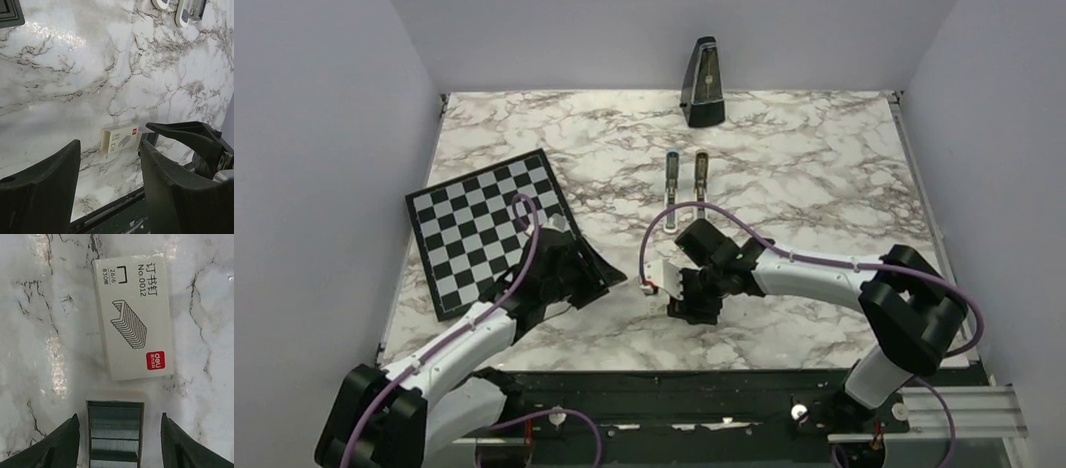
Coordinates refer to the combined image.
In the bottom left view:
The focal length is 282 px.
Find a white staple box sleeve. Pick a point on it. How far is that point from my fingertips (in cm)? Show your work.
Where the fingertips would meet: at (119, 424), depth ≈ 14.9 cm
White staple box sleeve: at (134, 316), depth ≈ 12.4 cm
Ahead = object depth − fingertip depth = 12.4 − 14.9 = -2.5 cm
Right of the fingertips ≈ 0.8 cm
Down from the fingertips ≈ -5.1 cm
Distance = √(ahead² + right² + down²) = √((-2.5)² + 0.8² + (-5.1)²) = 5.7 cm
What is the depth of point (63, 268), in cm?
13.1
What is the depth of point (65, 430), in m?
0.124
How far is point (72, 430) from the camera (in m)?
0.133
